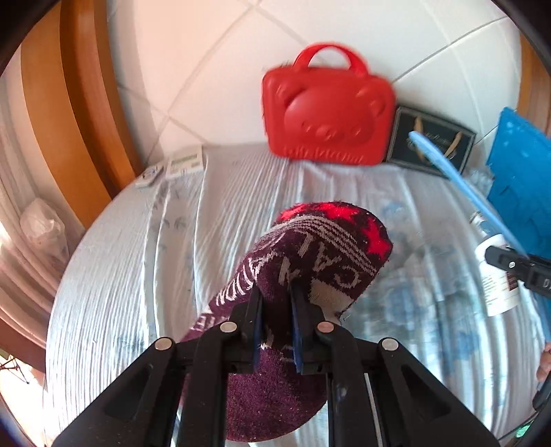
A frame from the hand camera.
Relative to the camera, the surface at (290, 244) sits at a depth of 11 cm.
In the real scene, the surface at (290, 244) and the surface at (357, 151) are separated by 41 cm, point to point.
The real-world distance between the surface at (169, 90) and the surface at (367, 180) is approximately 58 cm.
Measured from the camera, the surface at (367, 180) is 44 cm away.
